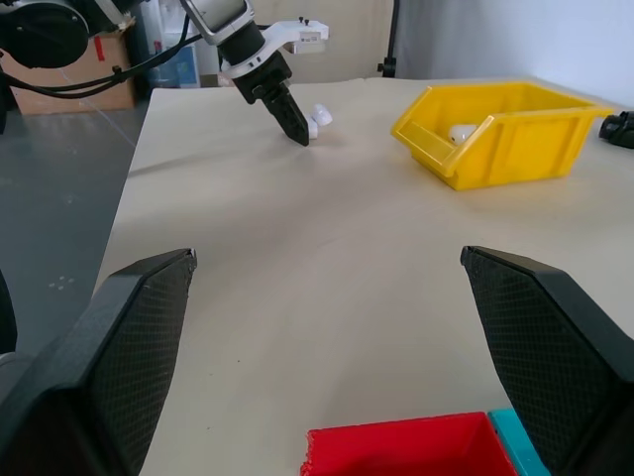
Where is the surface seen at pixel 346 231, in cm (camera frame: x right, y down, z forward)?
(3.1, -0.4, 34.1)

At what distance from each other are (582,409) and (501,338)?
0.077ft

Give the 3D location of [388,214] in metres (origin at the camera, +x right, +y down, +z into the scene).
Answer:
(0.073, -0.019, 0.365)

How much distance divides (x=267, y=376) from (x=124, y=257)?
0.528 ft

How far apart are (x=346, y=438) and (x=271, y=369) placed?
7.4 cm

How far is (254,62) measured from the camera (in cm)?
41.5

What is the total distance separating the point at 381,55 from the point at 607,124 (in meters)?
0.728

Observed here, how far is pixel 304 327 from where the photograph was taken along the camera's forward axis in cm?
24.7

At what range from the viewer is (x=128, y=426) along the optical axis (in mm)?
63

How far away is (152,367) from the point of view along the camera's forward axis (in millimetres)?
72

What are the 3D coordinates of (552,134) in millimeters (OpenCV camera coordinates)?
(249, -104, 399)

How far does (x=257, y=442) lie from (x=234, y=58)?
0.373 m

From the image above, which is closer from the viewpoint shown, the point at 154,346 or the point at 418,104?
the point at 154,346

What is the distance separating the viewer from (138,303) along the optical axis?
0.225ft

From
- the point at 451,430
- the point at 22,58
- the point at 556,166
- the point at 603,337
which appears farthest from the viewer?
the point at 556,166

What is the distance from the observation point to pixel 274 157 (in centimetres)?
47.3

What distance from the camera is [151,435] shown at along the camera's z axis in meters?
0.072

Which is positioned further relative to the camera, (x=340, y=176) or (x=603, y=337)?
(x=340, y=176)

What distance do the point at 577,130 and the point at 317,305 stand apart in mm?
343

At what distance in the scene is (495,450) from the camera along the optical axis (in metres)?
0.151

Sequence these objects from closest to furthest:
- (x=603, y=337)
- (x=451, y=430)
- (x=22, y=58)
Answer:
1. (x=603, y=337)
2. (x=451, y=430)
3. (x=22, y=58)

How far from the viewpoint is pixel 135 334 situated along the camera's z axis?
6.6 centimetres

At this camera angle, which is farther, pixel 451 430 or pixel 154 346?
pixel 451 430
